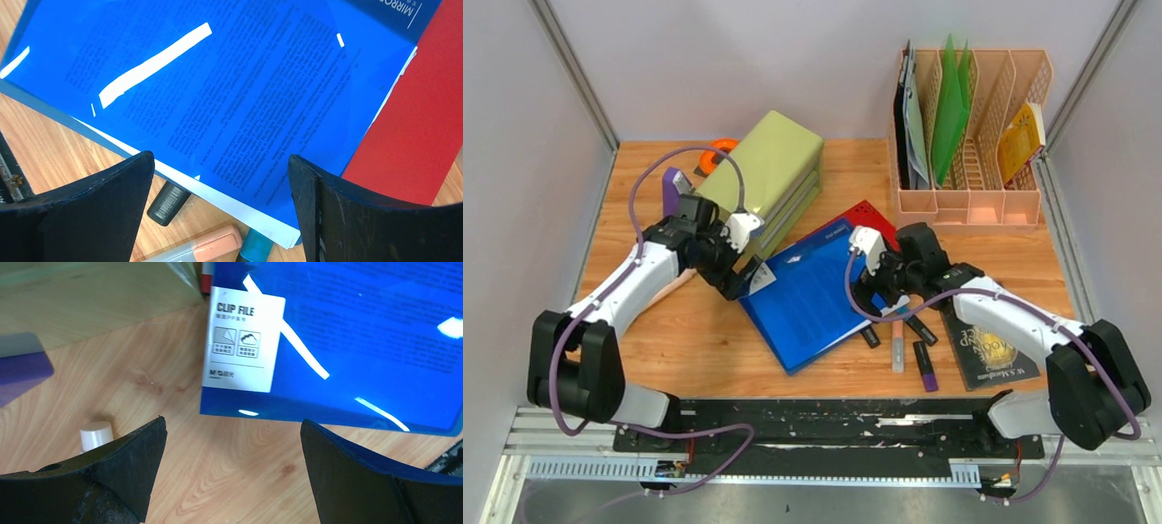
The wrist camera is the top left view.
the red folder at (x=420, y=125) distance from lens	21.0 centimetres
the teal pen at (x=253, y=245) lateral position vs fingertips	right: 2.9 centimetres
the black marker at (x=169, y=202) depth value	21.6 centimetres
tool tip to the peach highlighter at (x=203, y=248)	11.7 centimetres
